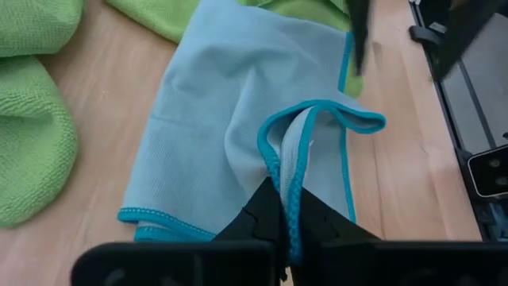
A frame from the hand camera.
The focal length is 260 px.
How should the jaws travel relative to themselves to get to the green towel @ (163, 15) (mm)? left 88 mm, then up 85 mm, then forward 139 mm
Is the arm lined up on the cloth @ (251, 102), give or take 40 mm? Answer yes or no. yes
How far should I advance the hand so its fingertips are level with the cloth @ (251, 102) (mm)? 94 mm
